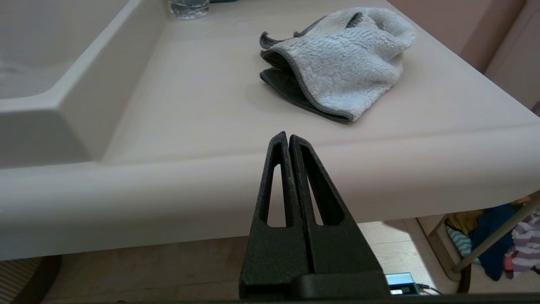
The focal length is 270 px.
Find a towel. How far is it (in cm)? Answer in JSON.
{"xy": [342, 67], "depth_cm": 24.1}
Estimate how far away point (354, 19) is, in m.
0.266
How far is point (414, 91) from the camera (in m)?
0.271
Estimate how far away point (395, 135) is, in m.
0.225
